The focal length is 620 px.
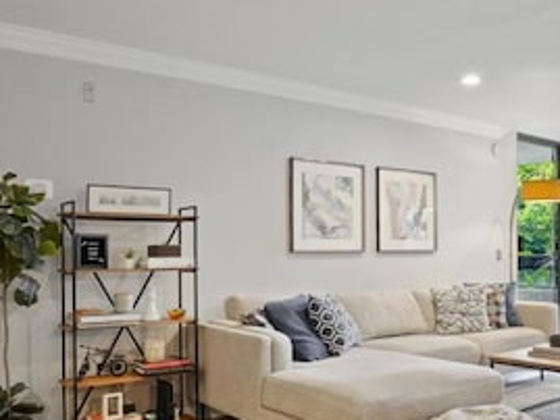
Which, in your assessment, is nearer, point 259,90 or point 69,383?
point 69,383

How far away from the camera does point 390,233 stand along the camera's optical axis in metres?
5.60

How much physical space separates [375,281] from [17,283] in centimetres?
284

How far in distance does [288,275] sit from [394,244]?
1194mm

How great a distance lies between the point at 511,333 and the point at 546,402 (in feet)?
2.68

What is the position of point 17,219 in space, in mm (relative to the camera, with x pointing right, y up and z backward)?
(-1409, -68, -3727)

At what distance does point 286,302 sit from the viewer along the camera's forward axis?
430 centimetres

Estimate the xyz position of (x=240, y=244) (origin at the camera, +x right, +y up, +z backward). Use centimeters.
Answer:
(-27, -27, -476)

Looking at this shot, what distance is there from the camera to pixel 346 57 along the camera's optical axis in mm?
4378

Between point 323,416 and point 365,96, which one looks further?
point 365,96

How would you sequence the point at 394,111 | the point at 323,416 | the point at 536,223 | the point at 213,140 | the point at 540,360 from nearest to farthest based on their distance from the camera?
the point at 323,416
the point at 540,360
the point at 213,140
the point at 394,111
the point at 536,223

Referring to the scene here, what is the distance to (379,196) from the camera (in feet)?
18.2

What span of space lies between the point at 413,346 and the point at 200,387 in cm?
156

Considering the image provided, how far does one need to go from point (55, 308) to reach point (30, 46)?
1595 millimetres

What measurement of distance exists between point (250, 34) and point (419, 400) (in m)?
2.42

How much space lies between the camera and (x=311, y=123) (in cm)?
522

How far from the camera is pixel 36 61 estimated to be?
4156 mm

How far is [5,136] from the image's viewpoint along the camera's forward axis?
13.2 feet

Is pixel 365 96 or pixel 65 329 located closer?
pixel 65 329

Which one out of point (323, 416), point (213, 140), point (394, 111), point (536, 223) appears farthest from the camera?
point (536, 223)

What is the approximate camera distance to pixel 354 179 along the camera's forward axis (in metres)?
5.39

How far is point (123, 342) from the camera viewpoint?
14.0 feet

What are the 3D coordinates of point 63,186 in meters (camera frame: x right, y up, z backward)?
(-1.30, 0.13, -4.15)
